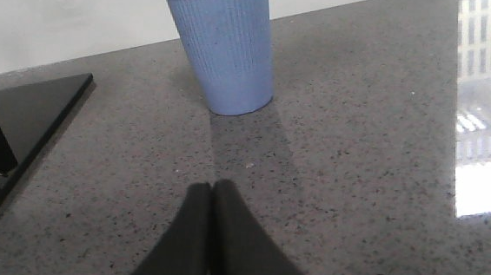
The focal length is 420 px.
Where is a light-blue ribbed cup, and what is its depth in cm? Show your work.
Pixel: (223, 38)
Edge pixels: (184, 49), (270, 32)
Apparent size = √((270 - 184)² + (49 - 32)²) = 88 px
Physical size ≈ 6.6 cm
Distance from the camera = focal length · physical size / apparent size = 420 · 6.6 / 88 = 31.5 cm
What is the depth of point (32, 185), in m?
0.31
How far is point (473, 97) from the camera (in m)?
0.29
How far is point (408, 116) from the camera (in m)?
0.29
